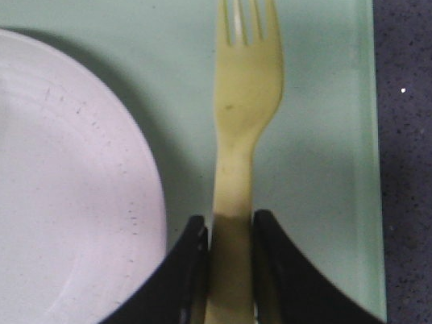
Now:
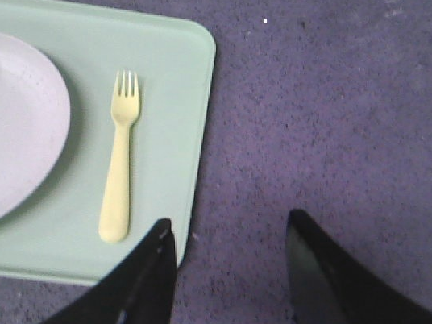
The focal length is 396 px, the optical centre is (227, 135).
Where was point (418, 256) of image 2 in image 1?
out of view
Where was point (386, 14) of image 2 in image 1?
out of view
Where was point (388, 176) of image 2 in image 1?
out of view
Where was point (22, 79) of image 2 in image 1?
[50, 105]
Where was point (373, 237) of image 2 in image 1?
out of view
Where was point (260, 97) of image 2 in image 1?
out of view
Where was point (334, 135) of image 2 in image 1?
out of view
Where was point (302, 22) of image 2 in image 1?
out of view
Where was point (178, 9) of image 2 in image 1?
out of view
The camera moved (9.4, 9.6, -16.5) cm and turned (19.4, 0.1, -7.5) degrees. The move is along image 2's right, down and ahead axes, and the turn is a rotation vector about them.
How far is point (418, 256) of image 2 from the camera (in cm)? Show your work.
In image 1: out of view, so can't triangulate
Depth ≈ 33.7 cm
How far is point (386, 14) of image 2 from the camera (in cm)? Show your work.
In image 1: out of view, so can't triangulate
Depth ≈ 45.8 cm
